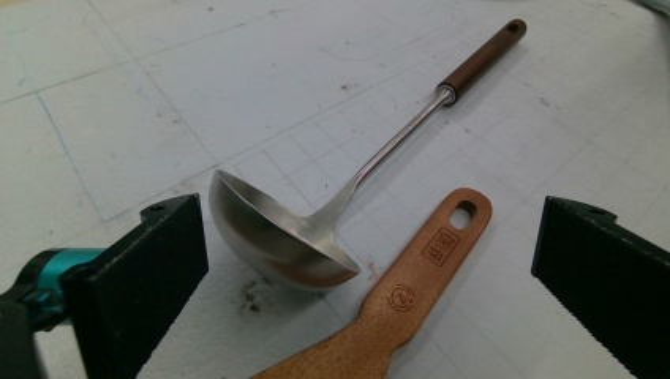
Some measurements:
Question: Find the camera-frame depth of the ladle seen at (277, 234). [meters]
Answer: Around 0.112 meters.

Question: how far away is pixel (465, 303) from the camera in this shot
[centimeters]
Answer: I'd estimate 15.8 centimeters.

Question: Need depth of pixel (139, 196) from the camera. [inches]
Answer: About 7.2 inches.

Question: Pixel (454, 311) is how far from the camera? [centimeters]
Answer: Close to 15.5 centimeters.

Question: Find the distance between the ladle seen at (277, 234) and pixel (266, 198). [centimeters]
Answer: 6.0 centimeters

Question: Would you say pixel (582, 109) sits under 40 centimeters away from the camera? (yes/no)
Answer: yes

